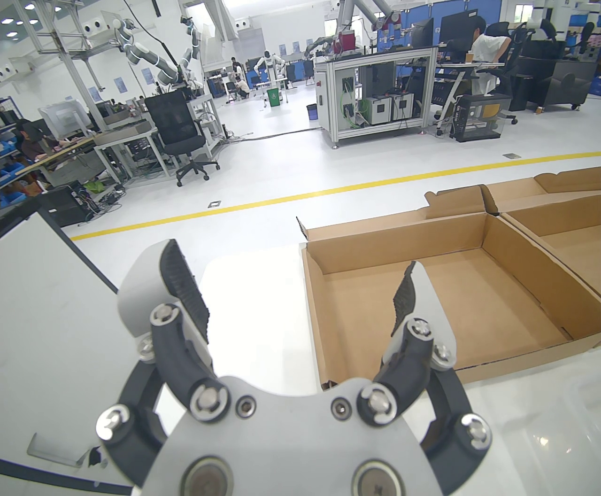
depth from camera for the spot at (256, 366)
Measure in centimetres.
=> 31.1 cm
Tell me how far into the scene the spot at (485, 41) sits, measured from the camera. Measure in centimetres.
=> 211.8 cm
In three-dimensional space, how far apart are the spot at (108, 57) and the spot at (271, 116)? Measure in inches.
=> 110.3 in
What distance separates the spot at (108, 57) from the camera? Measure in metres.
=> 3.127 m
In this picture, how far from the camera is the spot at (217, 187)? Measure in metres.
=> 2.607 m
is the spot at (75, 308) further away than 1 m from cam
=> no
